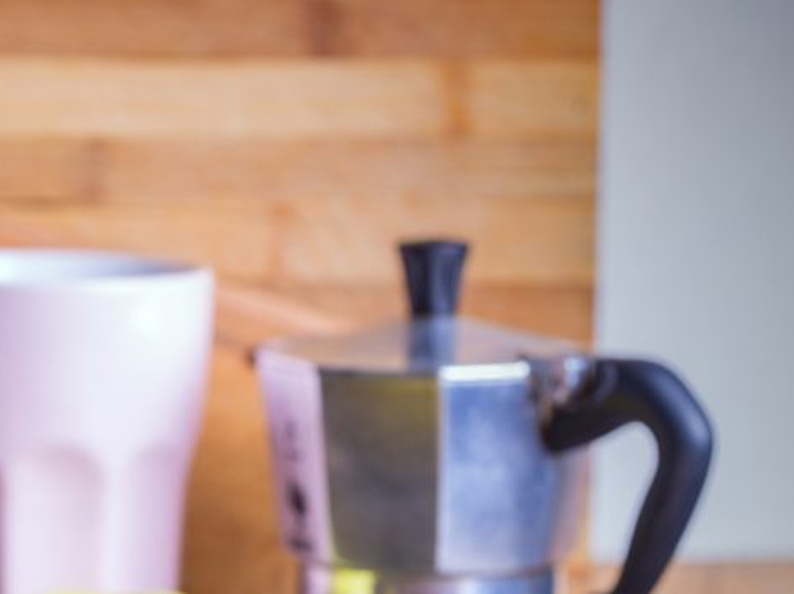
1. The pink ceramic mug at (36, 429) to the point at (472, 346), how far? Round it.
14 cm.
2. The silver metal lid at (423, 348) to the point at (747, 280), how far? Round it.
25 cm.
3. The silver metal lid at (423, 348) is how far from the camera? Round it.
101 cm.
